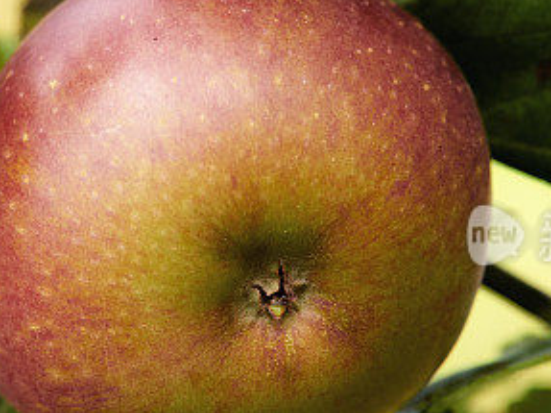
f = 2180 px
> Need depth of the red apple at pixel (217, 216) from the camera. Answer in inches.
10.7 inches
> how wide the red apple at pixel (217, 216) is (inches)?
2.8 inches
